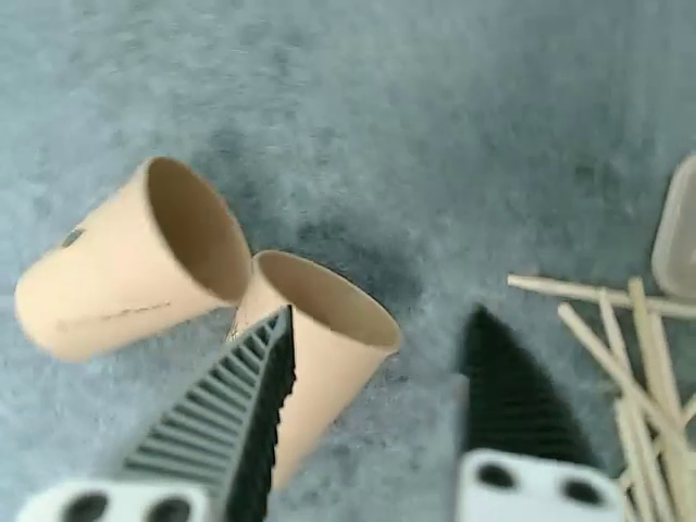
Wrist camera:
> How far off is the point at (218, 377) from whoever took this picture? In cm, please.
The camera is 10.2 cm from the point at (218, 377).
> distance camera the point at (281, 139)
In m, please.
I'd say 0.273 m.
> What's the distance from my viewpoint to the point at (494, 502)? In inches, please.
It's roughly 2.8 in from the lens.
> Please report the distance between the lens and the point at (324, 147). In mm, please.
272 mm or so.
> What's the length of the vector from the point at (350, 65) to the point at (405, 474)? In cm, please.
Best guess: 24.2 cm.
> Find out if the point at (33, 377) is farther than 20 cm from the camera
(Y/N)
Y
